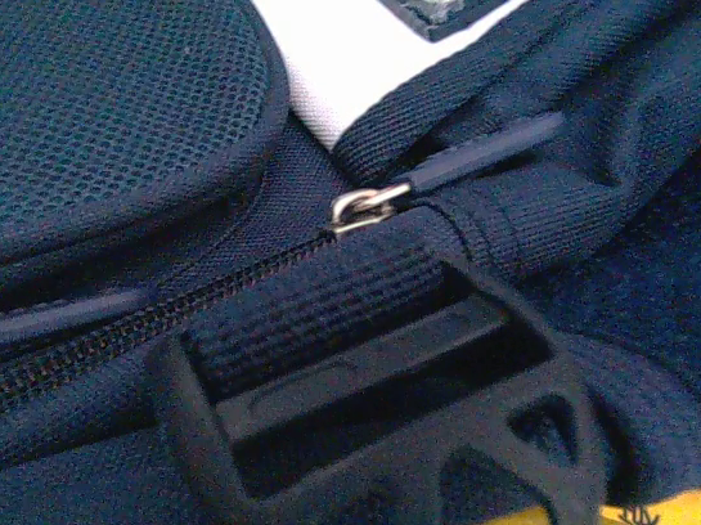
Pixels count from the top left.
How far is it from the fingertips to the black strap buckle near [273, 521]? roughly 3.8 cm
